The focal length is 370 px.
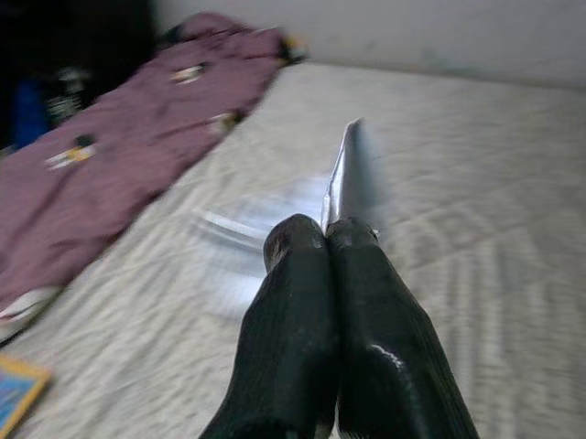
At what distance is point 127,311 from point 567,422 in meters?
0.534

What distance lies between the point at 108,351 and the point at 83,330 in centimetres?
5.5

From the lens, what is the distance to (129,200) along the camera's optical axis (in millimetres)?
656

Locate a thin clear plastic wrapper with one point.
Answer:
(347, 178)

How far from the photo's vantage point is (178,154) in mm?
776

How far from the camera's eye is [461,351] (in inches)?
17.83

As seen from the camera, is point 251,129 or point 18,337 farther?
point 251,129

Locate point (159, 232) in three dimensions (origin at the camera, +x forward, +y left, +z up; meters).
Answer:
(0.630, 0.223, -0.026)

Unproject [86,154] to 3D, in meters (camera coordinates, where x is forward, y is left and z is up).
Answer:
(0.804, 0.444, 0.137)

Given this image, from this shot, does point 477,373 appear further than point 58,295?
No

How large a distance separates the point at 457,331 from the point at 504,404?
0.092 m

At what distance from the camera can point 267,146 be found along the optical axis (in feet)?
2.728

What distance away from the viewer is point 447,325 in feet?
1.577

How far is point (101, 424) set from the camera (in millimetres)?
403

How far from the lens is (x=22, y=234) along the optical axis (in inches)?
23.29

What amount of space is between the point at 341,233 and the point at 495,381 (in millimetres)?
445

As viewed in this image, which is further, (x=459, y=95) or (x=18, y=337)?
(x=459, y=95)

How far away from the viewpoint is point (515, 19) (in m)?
0.993
